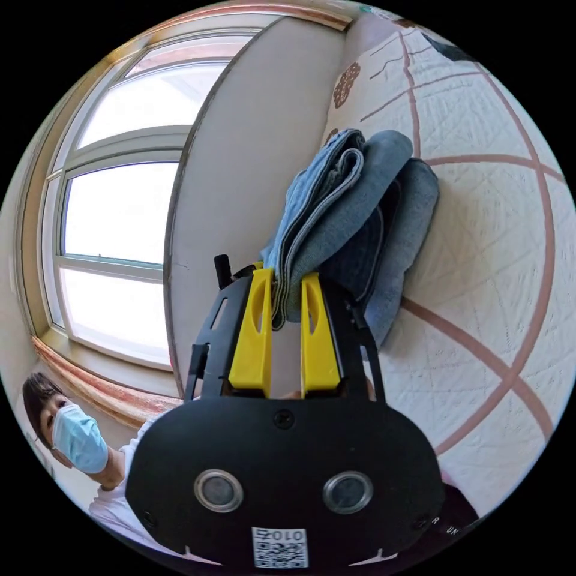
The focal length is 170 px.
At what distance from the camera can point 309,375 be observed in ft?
0.208

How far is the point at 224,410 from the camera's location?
46 millimetres

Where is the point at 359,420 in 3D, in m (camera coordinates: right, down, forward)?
(0.023, 0.041, 0.043)

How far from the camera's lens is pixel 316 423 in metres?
0.044

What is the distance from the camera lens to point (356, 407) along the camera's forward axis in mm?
47

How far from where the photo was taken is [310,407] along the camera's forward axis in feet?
0.158

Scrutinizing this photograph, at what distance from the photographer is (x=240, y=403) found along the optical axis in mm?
48

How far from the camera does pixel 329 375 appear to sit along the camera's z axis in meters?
0.063

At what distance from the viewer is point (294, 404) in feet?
0.161

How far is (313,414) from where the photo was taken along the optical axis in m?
0.046

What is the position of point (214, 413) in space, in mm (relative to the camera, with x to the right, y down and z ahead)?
(-25, 40, 45)

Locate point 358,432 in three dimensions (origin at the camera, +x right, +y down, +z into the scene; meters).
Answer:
(0.022, 0.044, 0.040)
